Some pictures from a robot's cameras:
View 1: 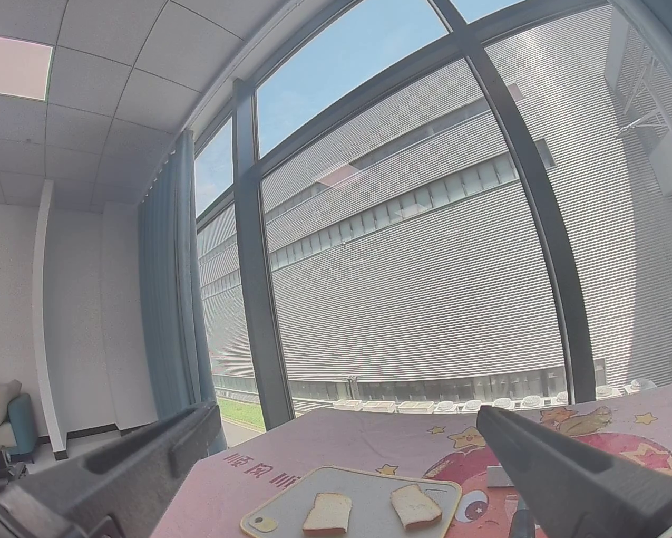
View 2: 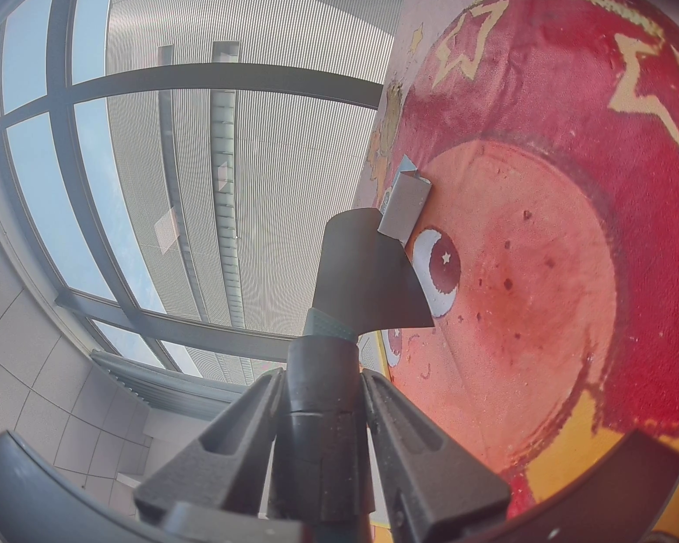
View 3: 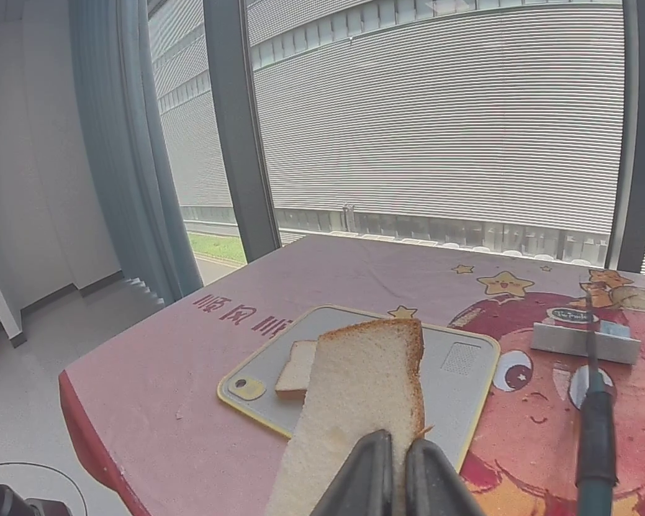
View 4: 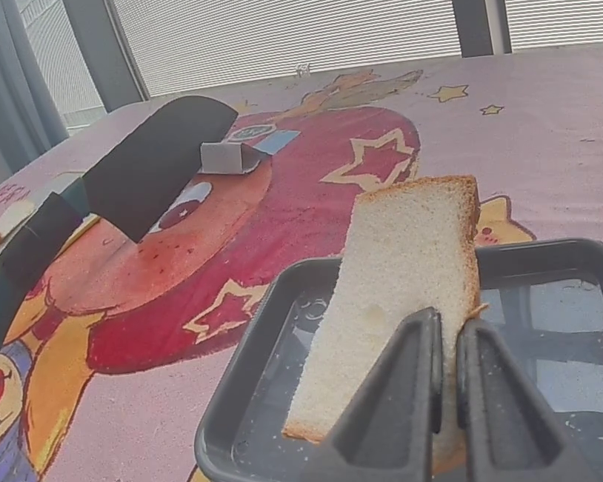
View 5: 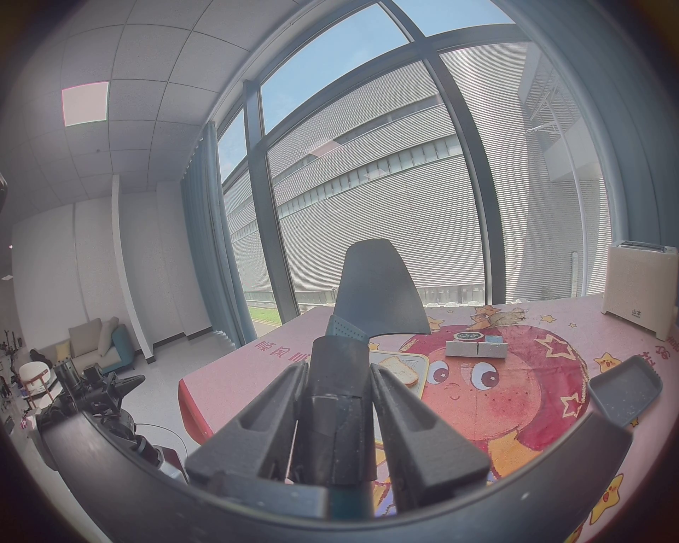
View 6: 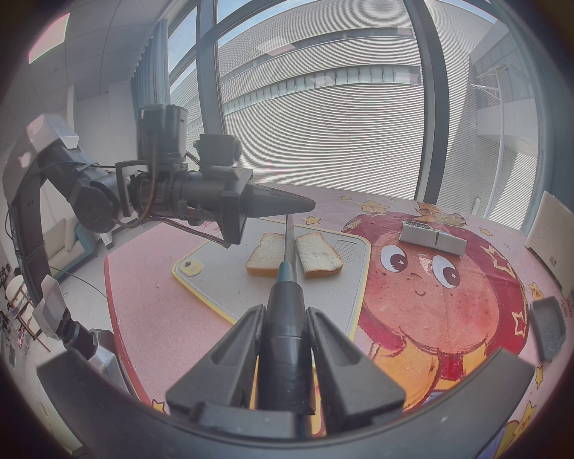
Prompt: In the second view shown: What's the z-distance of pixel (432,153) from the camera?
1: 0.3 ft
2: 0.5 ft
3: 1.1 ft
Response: 2

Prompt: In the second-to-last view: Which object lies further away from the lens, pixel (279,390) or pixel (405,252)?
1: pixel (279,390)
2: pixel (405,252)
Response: 2

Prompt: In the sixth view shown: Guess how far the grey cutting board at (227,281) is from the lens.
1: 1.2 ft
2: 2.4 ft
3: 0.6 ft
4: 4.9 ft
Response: 3

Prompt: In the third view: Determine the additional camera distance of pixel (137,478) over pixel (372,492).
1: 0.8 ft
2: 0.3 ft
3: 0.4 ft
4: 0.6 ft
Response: 4

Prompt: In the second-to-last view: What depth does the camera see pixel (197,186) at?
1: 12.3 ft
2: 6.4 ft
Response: 2

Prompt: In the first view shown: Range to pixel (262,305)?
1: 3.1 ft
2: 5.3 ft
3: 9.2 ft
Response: 2

